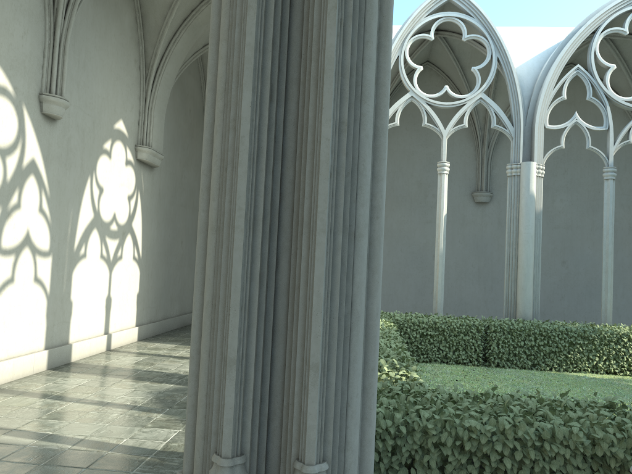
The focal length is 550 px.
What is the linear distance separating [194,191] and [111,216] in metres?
5.02

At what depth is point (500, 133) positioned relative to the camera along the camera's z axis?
50.7ft

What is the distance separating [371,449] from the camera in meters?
2.92

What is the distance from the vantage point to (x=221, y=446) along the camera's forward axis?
8.89 feet

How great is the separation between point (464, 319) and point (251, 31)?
8.78 meters

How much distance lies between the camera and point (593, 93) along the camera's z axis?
50.2ft

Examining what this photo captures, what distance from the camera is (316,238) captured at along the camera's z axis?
2.70 m

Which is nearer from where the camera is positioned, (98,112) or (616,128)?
(98,112)

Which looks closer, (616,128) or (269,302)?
(269,302)

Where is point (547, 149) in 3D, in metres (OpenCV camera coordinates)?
(6.48, -2.46, 15.31)

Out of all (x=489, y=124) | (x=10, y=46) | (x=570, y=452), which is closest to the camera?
(x=570, y=452)

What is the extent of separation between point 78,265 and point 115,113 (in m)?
3.00

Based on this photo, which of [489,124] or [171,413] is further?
[489,124]

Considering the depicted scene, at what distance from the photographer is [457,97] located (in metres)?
11.4

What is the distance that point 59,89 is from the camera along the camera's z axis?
810 centimetres

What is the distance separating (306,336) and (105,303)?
8.49 meters

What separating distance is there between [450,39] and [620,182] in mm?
6210

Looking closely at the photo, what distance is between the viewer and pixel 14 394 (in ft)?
22.3

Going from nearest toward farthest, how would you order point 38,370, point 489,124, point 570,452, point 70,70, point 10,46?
point 570,452, point 10,46, point 38,370, point 70,70, point 489,124

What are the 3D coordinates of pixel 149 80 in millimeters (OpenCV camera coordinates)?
(-3469, -3251, 11374)

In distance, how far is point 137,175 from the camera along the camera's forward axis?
1137 centimetres

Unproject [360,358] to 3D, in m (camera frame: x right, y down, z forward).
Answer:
(0.23, 0.64, 2.87)

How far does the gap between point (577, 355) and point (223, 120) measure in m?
9.10
